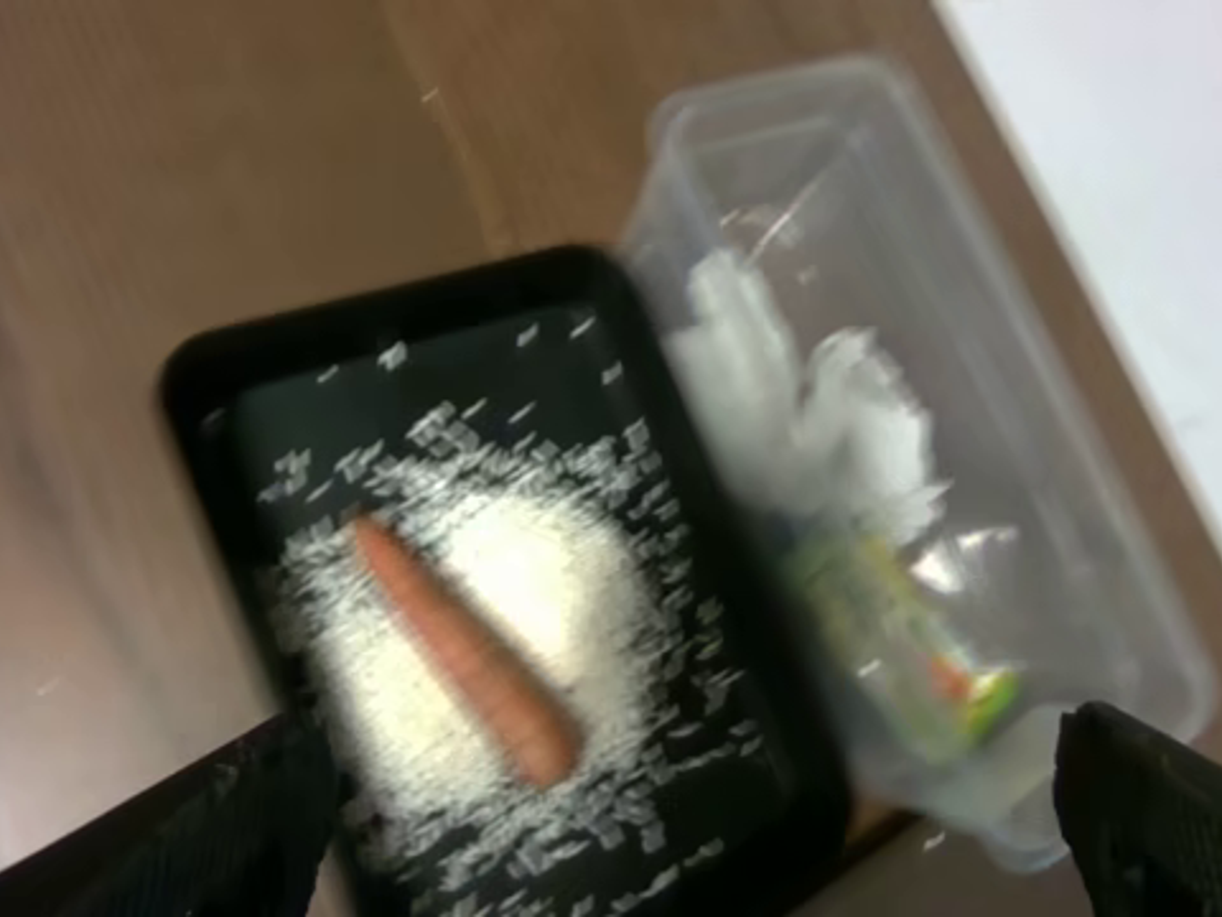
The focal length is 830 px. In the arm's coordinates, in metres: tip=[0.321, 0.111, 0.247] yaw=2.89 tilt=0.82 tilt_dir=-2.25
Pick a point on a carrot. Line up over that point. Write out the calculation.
Carrot: pixel (510, 701)
Going straight down, the gripper lands at: (421, 708)
Error right in the image ~ 0.029 m
Error up in the image ~ 0.002 m
Image right, in the arm's axes = (cos(yaw), sin(yaw)) = (cos(2.89), sin(2.89)) = (-0.969, 0.249)
Image up, in the arm's axes = (-sin(yaw), cos(yaw)) = (-0.249, -0.969)
Move = error right * image right + error up * image up = 0.029 * (-0.969, 0.249) + 0.002 * (-0.249, -0.969) = (-0.029, 0.005) m
Goal = tip + move = (0.321, 0.111) + (-0.029, 0.005) = (0.292, 0.116) m
Length of the move = sqrt((-0.029)**2 + 0.005**2) = 0.029 m
Lined up before moving (within 0.02 m)? 0.029 >= 0.02, so no
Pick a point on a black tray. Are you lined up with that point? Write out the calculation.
Black tray: pixel (255, 408)
Going straight down, the gripper lands at: (421, 708)
Error right in the image ~ -0.072 m
Error up in the image ~ 0.112 m
Image right, in the arm's axes = (cos(yaw), sin(yaw)) = (cos(2.89), sin(2.89)) = (-0.969, 0.249)
Image up, in the arm's axes = (-sin(yaw), cos(yaw)) = (-0.249, -0.969)
Move = error right * image right + error up * image up = -0.072 * (-0.969, 0.249) + 0.112 * (-0.249, -0.969) = (0.042, -0.126) m
Goal = tip + move = (0.321, 0.111) + (0.042, -0.126) = (0.363, -0.015) m
Length of the move = sqrt(0.042**2 + (-0.126)**2) = 0.133 m
Lined up (within 0.02 m)? 0.133 >= 0.02, so no
